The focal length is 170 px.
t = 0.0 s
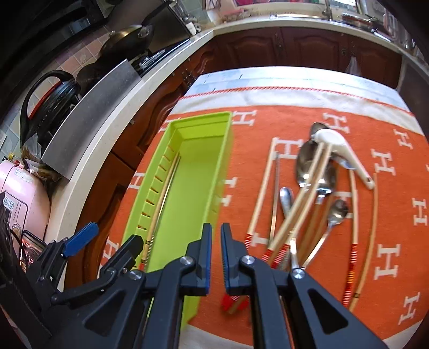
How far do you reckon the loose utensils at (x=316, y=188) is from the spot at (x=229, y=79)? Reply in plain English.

From the loose utensils at (x=316, y=188) to the spot at (x=229, y=79) it is 372 millimeters.

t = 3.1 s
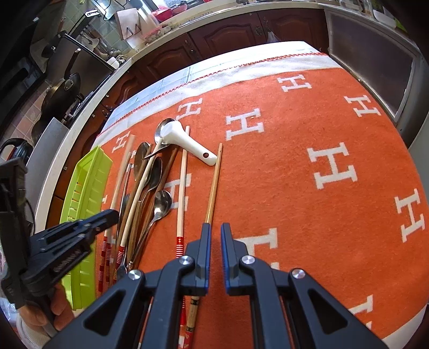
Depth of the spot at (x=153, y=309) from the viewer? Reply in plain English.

The distance from the camera to the spot at (x=153, y=309) comes out to 46 millimeters.

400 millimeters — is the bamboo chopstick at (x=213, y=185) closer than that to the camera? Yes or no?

Yes.

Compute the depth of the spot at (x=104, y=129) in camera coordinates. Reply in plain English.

The camera is separated from the spot at (x=104, y=129) by 420 millimeters.

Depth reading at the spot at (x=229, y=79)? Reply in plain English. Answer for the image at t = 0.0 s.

Seen from the camera, the spot at (x=229, y=79) lies at a depth of 383 millimeters.

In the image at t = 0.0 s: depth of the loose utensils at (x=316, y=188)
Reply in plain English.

The loose utensils at (x=316, y=188) lie at roughly 167 millimeters from the camera.

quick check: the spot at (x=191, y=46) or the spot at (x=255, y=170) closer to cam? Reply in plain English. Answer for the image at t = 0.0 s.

Depth-wise, of the spot at (x=191, y=46) and the spot at (x=255, y=170), the nearer is the spot at (x=255, y=170).

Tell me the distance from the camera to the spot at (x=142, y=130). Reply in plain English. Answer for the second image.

From the look of it, the spot at (x=142, y=130) is 281 millimeters from the camera.

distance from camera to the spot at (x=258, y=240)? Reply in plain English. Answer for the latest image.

From the lens, the spot at (x=258, y=240) is about 127 millimeters away.

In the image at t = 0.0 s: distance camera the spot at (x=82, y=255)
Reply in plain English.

Looking through the camera, the spot at (x=82, y=255) is about 255 millimeters away.

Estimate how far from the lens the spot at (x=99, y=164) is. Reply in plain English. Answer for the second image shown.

From where the picture was taken, the spot at (x=99, y=164) is about 247 millimeters away.

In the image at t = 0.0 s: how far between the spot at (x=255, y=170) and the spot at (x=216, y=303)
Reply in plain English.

A string stretched from the spot at (x=255, y=170) to the spot at (x=216, y=303) would measure 183 millimeters.

